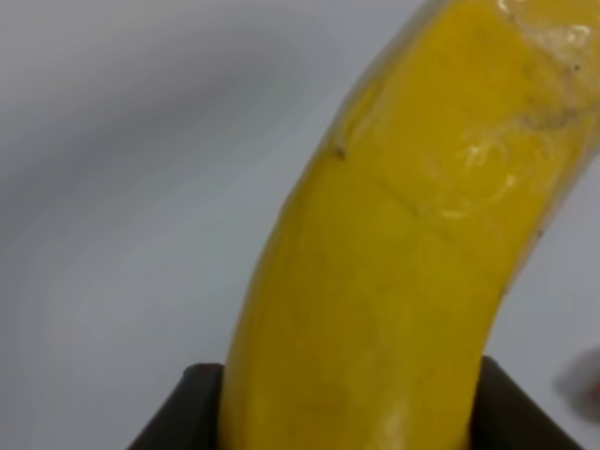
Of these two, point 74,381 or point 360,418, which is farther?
point 74,381

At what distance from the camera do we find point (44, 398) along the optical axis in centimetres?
27.7

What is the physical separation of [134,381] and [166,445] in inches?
7.54

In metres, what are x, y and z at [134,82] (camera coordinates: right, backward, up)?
(-0.059, -0.294, 0.051)

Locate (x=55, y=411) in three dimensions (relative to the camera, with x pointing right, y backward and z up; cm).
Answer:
(-8.2, -27.6, -6.3)

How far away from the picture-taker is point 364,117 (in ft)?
0.297

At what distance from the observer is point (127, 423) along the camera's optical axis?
0.276m

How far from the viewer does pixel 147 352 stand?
0.280 m

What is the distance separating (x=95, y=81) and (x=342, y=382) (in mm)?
232

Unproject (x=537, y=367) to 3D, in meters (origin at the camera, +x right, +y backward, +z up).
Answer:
(0.082, -0.281, -0.049)

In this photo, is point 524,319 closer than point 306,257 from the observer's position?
No

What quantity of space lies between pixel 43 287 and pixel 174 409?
0.639 ft

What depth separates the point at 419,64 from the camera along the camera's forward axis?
0.090 m

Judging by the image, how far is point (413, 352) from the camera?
87 millimetres

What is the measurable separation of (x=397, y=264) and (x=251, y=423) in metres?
0.024

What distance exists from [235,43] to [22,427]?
151 millimetres

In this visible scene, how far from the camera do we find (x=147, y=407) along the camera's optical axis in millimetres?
277

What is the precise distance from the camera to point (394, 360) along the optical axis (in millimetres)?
86

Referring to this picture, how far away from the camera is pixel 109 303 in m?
0.282
